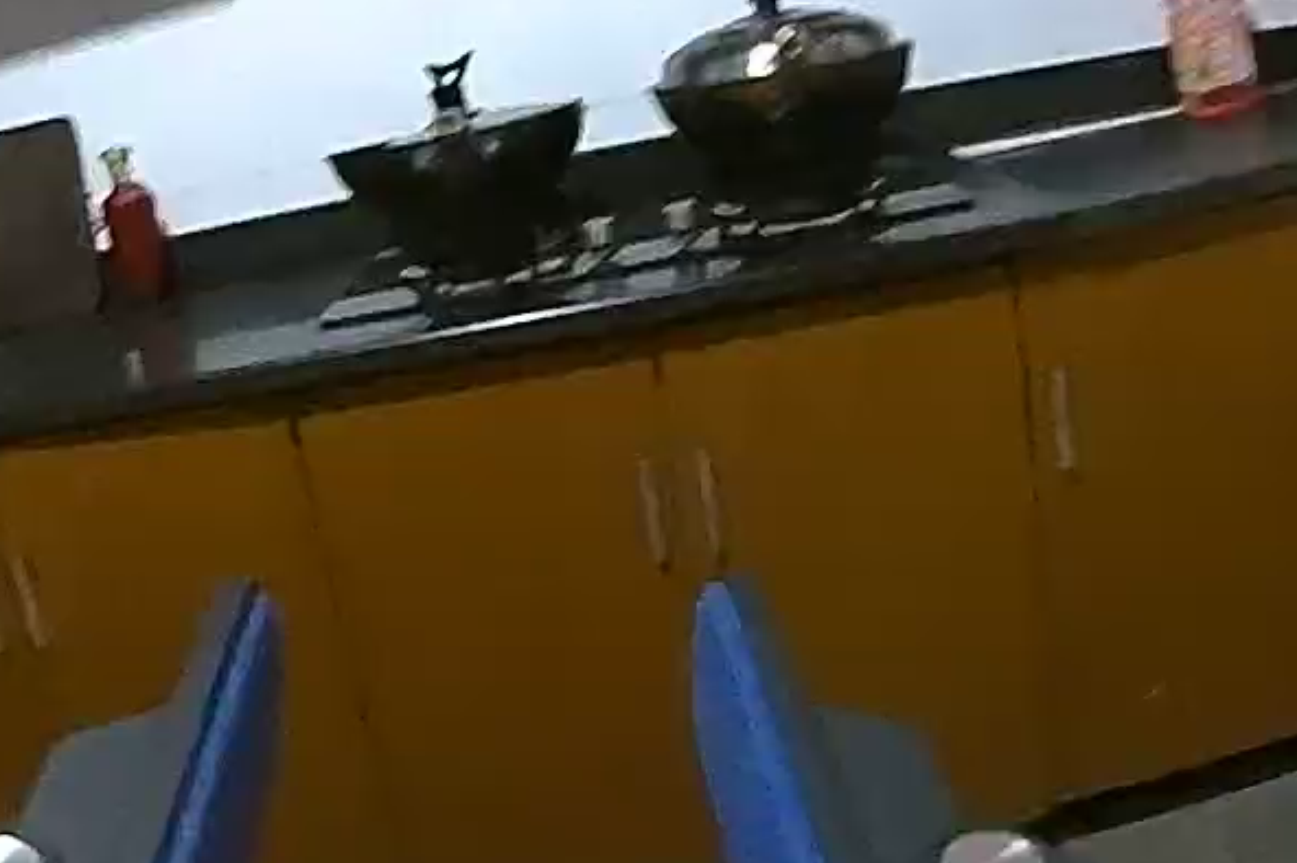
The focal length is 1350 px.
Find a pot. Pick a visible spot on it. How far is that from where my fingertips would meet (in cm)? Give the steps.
Where the fingertips would meet: at (501, 658), depth ≈ 12.9 cm
Pot: at (781, 99), depth ≈ 149.7 cm
Forward = object depth - fingertip depth = 149.7 - 12.9 = 136.8 cm
Right of the fingertips ≈ 32.9 cm
Down from the fingertips ≈ -25.0 cm
Total distance = √(forward² + right² + down²) = √(136.8² + 32.9² + (-25.0)²) = 142.9 cm
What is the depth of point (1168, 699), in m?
1.36
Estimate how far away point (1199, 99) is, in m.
1.70
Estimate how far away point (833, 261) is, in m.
1.31
